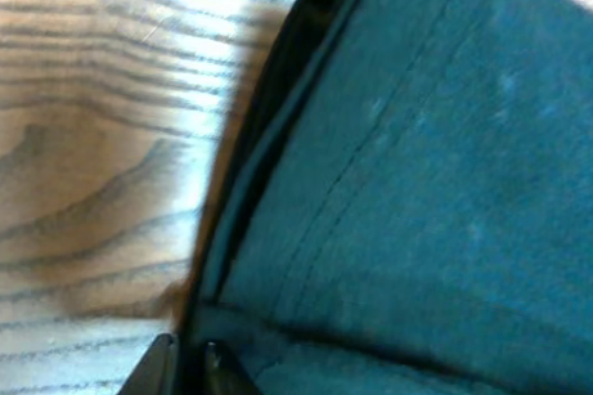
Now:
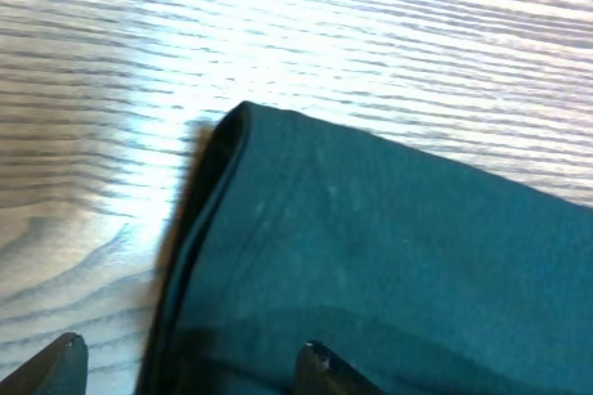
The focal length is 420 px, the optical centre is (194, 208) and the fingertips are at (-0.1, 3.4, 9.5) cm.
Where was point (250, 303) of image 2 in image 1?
[332, 266]
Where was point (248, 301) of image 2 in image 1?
[330, 263]
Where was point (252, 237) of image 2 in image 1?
[354, 162]
